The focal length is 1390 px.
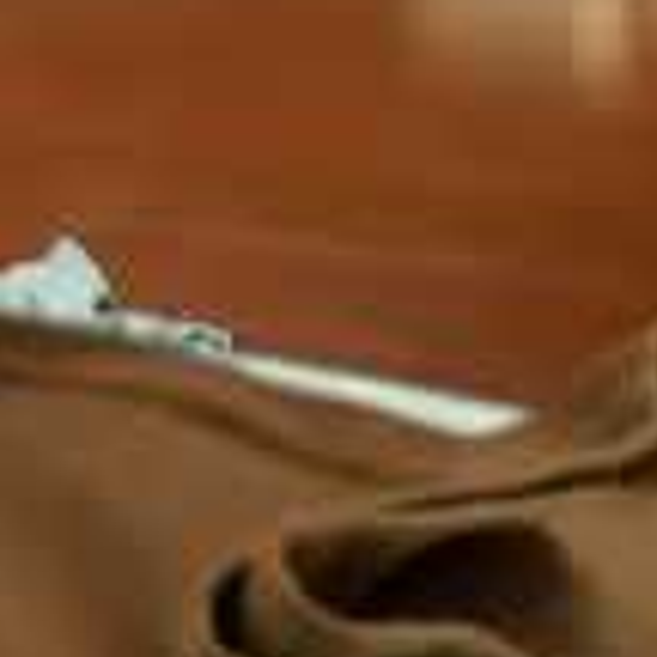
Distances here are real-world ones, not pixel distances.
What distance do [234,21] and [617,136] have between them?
21.9cm

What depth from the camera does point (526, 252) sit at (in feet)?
2.421

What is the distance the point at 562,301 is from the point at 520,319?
23mm

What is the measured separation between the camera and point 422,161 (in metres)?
0.761

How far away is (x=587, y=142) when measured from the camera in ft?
2.391

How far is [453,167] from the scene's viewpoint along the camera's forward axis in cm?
75.6

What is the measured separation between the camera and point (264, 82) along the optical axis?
2.593 feet

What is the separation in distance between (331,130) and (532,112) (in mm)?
109

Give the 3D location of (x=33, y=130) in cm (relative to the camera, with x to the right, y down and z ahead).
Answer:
(-17.8, -11.9, 84.3)

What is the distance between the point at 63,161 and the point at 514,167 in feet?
0.886

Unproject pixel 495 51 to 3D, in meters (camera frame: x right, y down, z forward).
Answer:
(0.085, -0.141, 0.749)

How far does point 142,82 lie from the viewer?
81.6 cm

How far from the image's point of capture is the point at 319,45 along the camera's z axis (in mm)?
776

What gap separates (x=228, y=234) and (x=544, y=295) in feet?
0.611

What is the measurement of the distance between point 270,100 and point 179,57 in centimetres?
6.1

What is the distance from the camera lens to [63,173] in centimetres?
83.7

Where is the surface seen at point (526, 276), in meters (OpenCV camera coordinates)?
(0.101, -0.026, 0.736)

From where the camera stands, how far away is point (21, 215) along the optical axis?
33.32 inches
